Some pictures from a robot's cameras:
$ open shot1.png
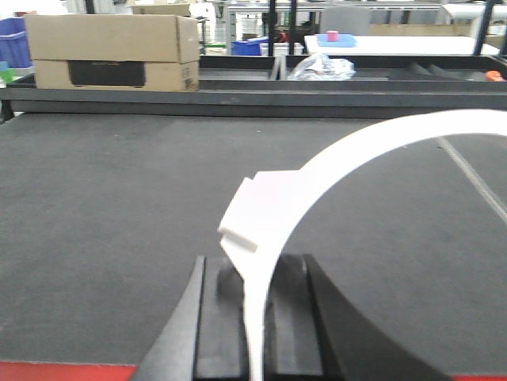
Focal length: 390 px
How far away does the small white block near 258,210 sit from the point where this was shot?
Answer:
12.8 cm
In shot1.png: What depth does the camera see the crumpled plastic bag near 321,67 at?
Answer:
184.9 cm
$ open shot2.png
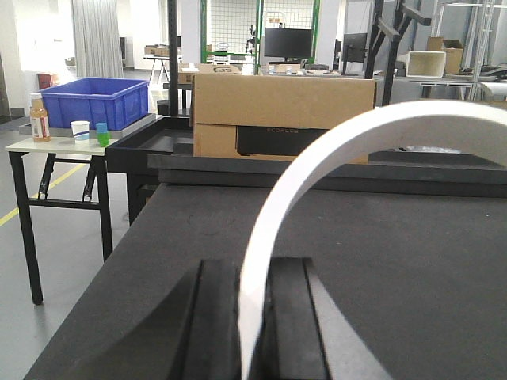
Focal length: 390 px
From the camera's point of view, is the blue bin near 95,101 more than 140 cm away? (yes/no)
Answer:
Yes
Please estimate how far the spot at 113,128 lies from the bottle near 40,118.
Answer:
28.6 cm
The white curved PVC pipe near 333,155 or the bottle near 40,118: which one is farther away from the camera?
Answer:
The bottle
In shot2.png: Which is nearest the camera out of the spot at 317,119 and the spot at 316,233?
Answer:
The spot at 316,233
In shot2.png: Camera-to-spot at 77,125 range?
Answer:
164.4 cm
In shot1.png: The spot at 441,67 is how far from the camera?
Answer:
196.5 cm
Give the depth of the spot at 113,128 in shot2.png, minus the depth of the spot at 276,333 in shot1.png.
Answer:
166.8 cm
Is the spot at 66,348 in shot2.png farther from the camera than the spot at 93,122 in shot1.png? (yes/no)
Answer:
No
